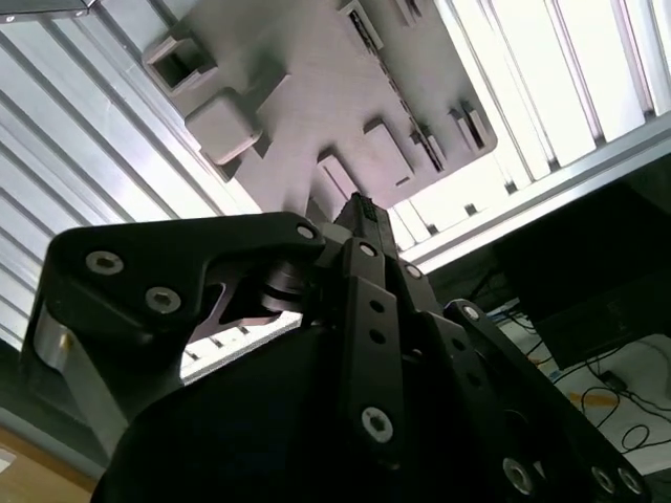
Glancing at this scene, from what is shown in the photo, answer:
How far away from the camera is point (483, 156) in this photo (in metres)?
0.359

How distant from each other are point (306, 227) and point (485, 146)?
0.251 meters

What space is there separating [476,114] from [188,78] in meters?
0.210

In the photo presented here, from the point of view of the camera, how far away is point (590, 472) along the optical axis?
3.05 inches

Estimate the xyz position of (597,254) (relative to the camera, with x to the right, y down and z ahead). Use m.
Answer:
(0.693, 0.013, 1.084)

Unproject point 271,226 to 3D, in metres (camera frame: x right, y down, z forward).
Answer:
(-0.017, -0.006, 0.110)

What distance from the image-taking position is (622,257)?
1.029m

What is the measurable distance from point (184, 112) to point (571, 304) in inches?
40.92

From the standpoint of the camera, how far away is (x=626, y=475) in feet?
0.267

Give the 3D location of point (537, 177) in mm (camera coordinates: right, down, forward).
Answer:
(181, -64, 367)

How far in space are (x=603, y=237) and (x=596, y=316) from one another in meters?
0.225

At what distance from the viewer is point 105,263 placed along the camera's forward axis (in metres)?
0.075

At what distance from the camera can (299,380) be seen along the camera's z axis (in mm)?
74

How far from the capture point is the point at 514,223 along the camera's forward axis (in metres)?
0.392

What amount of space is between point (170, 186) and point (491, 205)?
0.298 metres

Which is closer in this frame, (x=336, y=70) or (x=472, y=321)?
(x=472, y=321)

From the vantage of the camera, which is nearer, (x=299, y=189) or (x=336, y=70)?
(x=336, y=70)

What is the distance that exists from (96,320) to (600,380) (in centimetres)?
177.6

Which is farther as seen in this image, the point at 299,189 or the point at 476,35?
the point at 299,189

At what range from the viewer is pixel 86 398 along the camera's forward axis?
0.240 ft

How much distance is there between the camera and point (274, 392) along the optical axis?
0.069m

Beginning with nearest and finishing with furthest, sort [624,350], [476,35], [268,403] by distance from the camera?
[268,403], [476,35], [624,350]

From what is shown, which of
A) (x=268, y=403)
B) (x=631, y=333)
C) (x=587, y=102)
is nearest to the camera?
(x=268, y=403)
